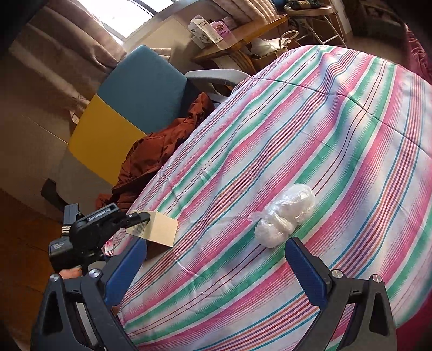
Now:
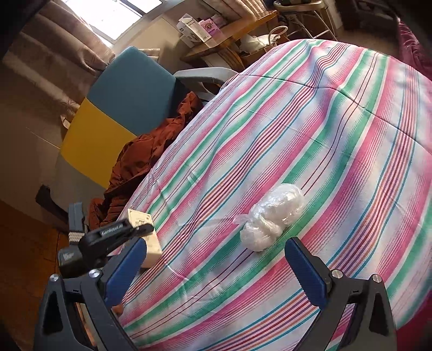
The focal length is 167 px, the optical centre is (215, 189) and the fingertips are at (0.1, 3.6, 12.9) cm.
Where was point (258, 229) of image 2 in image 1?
[272, 226]
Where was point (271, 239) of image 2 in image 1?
[284, 236]
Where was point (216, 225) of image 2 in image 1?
[229, 222]
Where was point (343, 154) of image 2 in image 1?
[351, 158]
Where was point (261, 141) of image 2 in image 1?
[274, 143]
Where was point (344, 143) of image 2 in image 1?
[353, 148]
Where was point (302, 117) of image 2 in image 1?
[314, 122]
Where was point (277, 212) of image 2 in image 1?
[291, 210]
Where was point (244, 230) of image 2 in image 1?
[259, 226]
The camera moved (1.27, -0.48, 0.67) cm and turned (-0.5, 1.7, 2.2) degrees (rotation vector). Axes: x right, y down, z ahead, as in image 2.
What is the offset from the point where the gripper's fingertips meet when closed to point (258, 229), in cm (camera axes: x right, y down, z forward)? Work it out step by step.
Same point in image 1: (272, 226)
Lens distortion: too large to triangulate
Estimated depth ≈ 14.6 cm
Right of the camera ≈ 4.0 cm
Down from the camera ≈ 3.7 cm
From the fingertips = (right, down, depth) - fingertips = (4.0, 3.7, 14.6) - (0.1, 3.6, 12.9) = (3.9, 0.1, 1.7) cm
Between the fingers? no
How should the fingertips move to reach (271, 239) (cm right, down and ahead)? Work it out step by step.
Same point in image 1: (284, 236)
Lens distortion: small
Corrected for the turn = (284, 236) rotated by (0.5, -1.7, -2.2) degrees = (280, 231)
Disparity in x = 280 - 271 = 9 px, too small to triangulate
Estimated depth ≈ 14.7 cm
Right of the camera ≈ 5.3 cm
Down from the camera ≈ 4.8 cm
From the fingertips = (right, down, depth) - fingertips = (5.3, 4.8, 14.7) - (0.1, 3.6, 12.9) = (5.2, 1.2, 1.8) cm
Between the fingers? no
